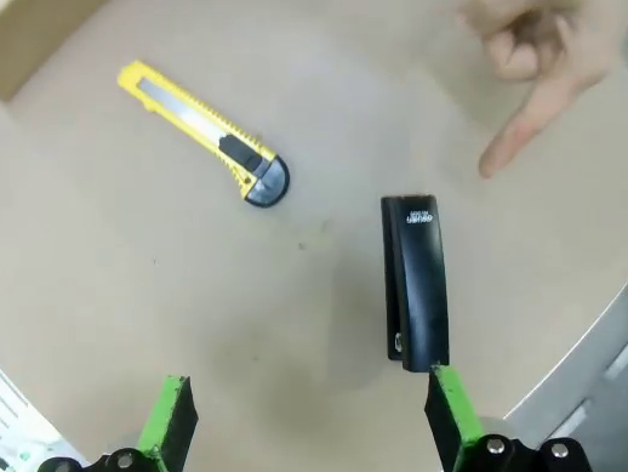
What is the depth value of point x=349, y=438?
Answer: 13 inches
Find the distance between point x=536, y=63 and the camera.
Answer: 8 inches
What's the length of the vector from point x=434, y=208 to point x=144, y=182?
Answer: 8 inches
